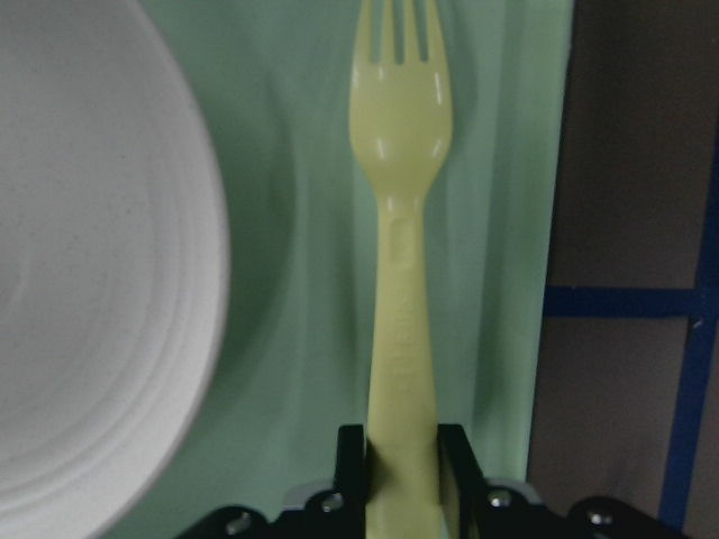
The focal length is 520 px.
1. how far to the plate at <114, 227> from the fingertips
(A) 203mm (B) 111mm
(B)
